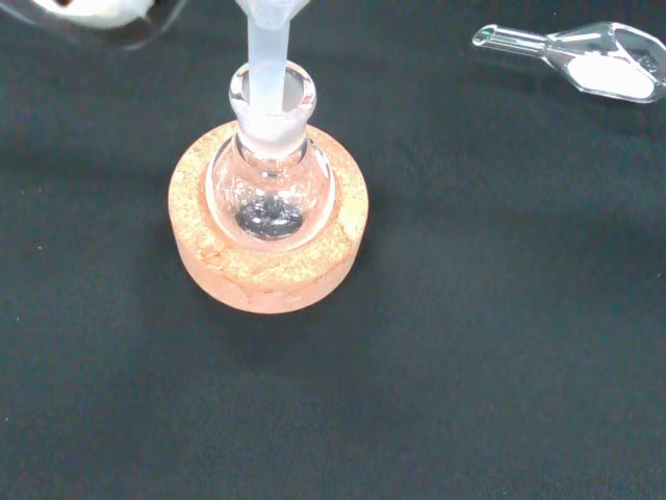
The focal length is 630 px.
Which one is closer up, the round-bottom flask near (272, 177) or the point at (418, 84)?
round-bottom flask near (272, 177)
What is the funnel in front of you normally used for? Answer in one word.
Pouring
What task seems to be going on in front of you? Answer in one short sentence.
A flask is being filled with a white substance through a funnel.
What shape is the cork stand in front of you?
A round ring
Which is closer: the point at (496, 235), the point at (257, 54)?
point at (257, 54)
